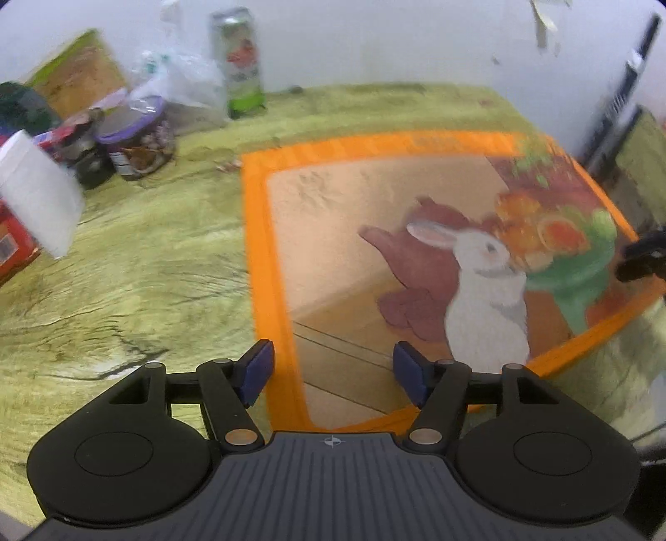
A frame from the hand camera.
Q1. For this image, is the camera closer to pixel [493, 309] or not, when compared with pixel [132, 363]? Return a boolean.
A1. true

Q2. Is the gap between the camera and pixel [290, 137] smaller than 30 inches? Return a boolean.
A2. true

Q3. Tell me the distance from the viewpoint to pixel [287, 183]. Report lengths in inches.
A3. 9.6 inches

